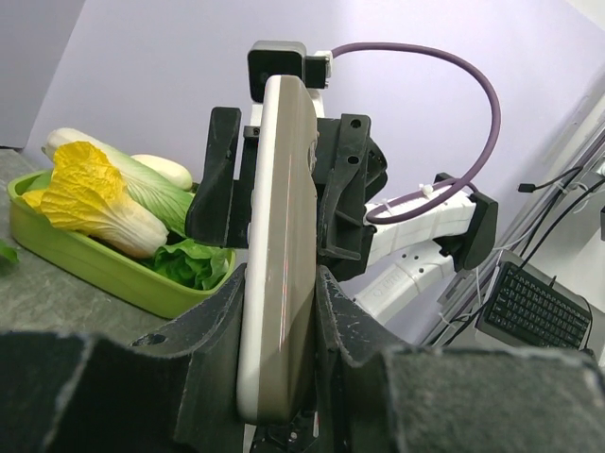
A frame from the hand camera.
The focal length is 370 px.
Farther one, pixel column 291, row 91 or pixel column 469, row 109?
pixel column 469, row 109
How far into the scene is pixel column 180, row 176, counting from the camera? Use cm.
71.5
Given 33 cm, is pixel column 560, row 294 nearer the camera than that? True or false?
false
